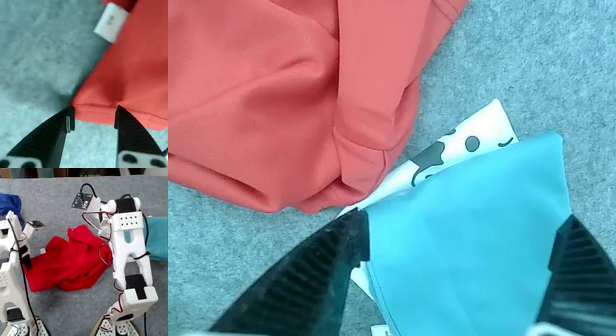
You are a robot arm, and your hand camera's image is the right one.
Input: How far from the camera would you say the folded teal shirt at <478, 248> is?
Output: Roughly 24.2 centimeters.
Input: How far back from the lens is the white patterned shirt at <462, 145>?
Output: Maybe 23.2 centimeters.
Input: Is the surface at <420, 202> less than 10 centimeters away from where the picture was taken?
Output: no
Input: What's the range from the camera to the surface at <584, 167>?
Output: I'd estimate 27.5 centimeters.
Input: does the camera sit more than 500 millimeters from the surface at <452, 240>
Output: no
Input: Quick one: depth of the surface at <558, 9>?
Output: 23.2 centimeters, roughly.
